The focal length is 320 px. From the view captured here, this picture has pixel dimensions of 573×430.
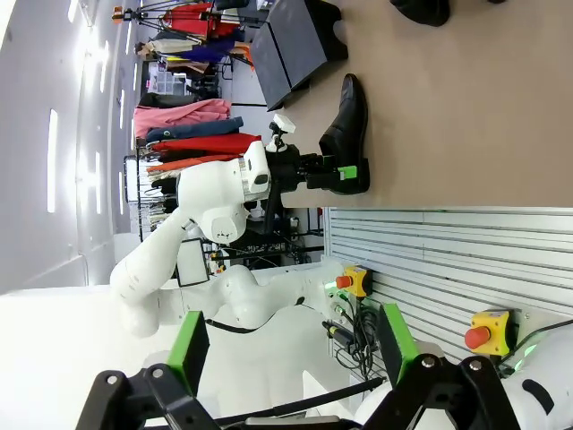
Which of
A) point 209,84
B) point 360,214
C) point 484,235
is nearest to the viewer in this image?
point 484,235

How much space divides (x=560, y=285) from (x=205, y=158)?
6.702 ft

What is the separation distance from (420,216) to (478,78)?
1.317 feet

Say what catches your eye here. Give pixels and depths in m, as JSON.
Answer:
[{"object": "stand", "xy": [295, 40], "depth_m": 0.774}]

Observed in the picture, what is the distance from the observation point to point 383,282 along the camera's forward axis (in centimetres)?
90.1

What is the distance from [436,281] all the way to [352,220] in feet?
1.282

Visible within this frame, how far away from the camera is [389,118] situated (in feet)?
2.008

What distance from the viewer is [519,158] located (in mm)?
357

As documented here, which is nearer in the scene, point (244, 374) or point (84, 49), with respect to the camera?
point (244, 374)

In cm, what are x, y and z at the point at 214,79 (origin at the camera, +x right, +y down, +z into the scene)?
(-166.9, -321.7, 683.3)

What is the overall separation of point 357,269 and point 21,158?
3094 millimetres

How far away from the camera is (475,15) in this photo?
0.369 meters

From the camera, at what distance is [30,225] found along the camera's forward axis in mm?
2427

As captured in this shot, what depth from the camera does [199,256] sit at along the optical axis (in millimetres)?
1270

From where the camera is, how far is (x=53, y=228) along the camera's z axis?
2864mm

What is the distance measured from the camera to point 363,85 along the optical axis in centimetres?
67.5

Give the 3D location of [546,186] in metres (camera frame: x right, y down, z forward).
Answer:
(0.330, -0.043, 0.322)

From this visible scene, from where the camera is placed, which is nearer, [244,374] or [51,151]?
[244,374]
